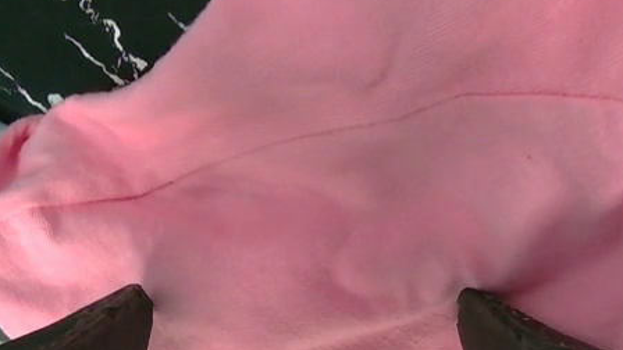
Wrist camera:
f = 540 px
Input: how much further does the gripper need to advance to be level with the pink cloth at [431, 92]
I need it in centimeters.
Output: 1.6 cm
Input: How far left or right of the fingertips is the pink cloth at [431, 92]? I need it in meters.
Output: right by 0.028 m
